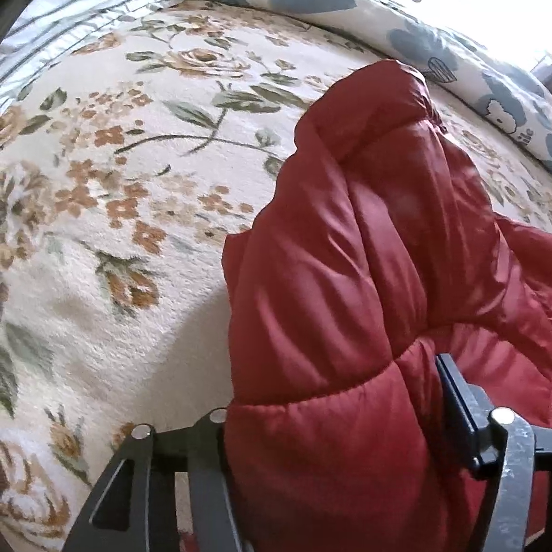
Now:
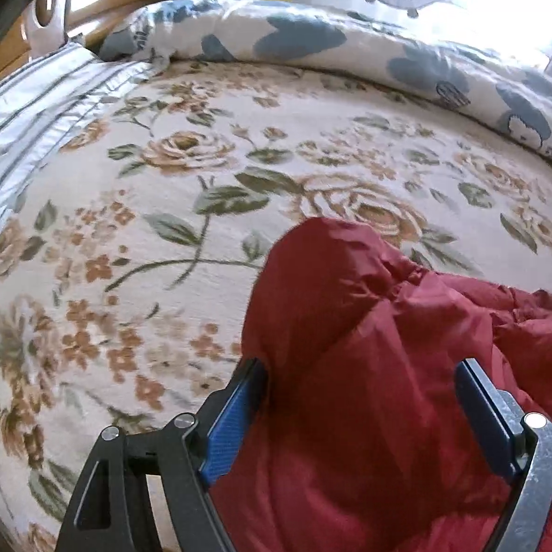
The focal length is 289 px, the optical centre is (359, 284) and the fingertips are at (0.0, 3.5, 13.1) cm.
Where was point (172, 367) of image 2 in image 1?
[178, 216]
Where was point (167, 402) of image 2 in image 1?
[166, 246]
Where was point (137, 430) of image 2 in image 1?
[126, 273]
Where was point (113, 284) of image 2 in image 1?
[124, 148]
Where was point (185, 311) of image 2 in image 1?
[197, 173]
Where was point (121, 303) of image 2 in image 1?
[131, 163]
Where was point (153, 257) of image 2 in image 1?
[169, 131]
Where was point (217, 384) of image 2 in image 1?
[222, 234]
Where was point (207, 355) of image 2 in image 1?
[215, 209]
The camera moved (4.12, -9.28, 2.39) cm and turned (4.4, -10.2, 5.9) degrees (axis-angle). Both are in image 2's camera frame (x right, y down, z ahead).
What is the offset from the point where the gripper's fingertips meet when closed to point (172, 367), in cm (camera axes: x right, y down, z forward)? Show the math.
In image 1: (178, 216)
Lens distortion: too large to triangulate
Estimated depth ≈ 19.4 cm
Right of the camera ≈ -15.3 cm
Down from the camera ≈ 6.8 cm
Offset = (right, down, depth) - fingertips = (-15.3, 6.8, 19.4) - (0.0, 3.5, 13.1) = (-15.3, 3.3, 6.3) cm
Between the fingers? no
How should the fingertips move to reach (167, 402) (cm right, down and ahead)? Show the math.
In image 1: (166, 246)
Lens distortion: too large to triangulate
Estimated depth ≈ 17.7 cm
Right of the camera ≈ -15.1 cm
Down from the camera ≈ 9.3 cm
Offset = (right, down, depth) - fingertips = (-15.1, 9.3, 17.7) - (0.0, 3.5, 13.1) = (-15.1, 5.8, 4.6) cm
Between the fingers? no
